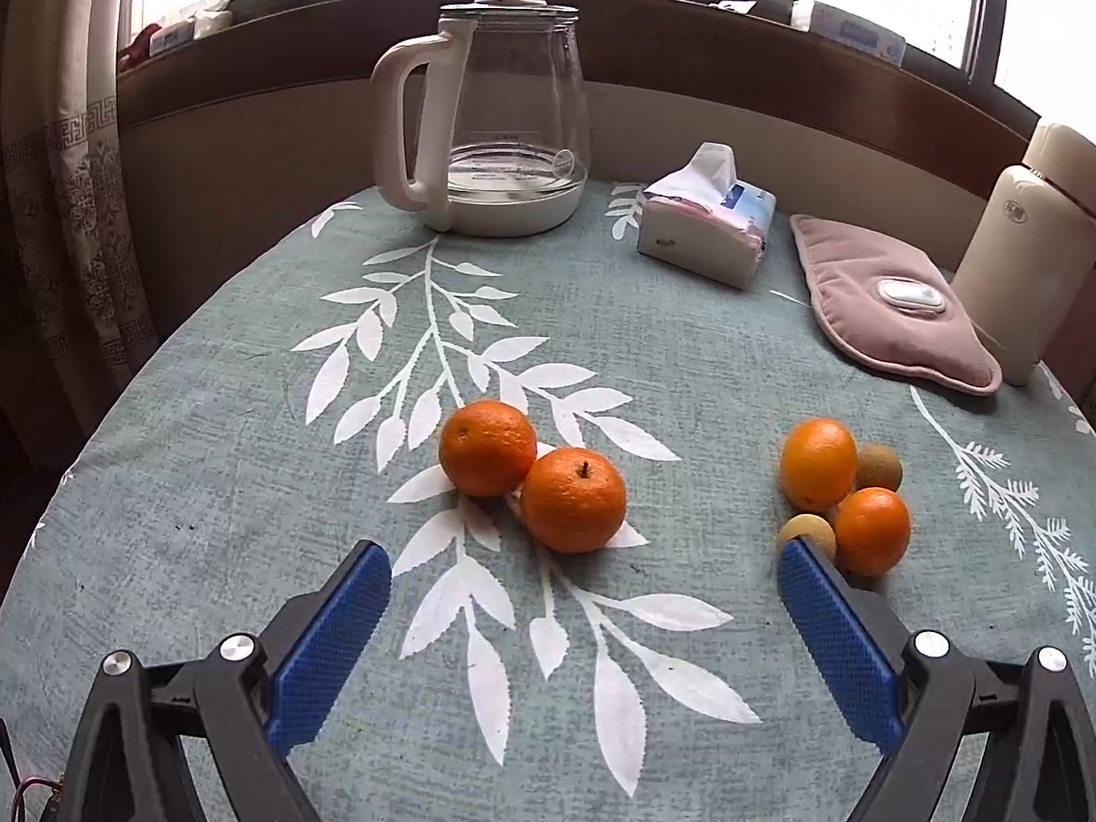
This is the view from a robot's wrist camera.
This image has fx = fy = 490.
### I want to know how far the kettle at (501, 157) is from the camera. In inches, please.
about 14.0 inches

### I'm curious how wide the orange at (488, 439) is. In inches, please.
about 1.5 inches

### Tell me the distance between the orange at (488, 439) and the kettle at (501, 157). In inches, please.
about 10.8 inches

